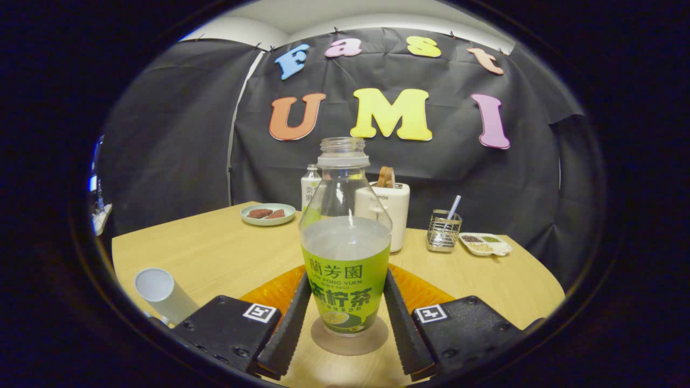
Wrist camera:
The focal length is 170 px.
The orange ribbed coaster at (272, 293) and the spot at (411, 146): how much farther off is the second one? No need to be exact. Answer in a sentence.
It's 51 cm deeper.
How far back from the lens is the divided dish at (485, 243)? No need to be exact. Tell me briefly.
Looks like 38 cm.
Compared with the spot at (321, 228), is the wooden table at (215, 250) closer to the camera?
no
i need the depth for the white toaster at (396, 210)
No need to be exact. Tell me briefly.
36 cm.
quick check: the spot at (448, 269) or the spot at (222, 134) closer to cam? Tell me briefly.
The spot at (448, 269), I think.
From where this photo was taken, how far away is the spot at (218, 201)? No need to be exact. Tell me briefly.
Roughly 82 cm.
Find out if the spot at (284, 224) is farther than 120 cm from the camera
no
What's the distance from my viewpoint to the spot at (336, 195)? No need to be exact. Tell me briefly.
About 10 cm from the camera.
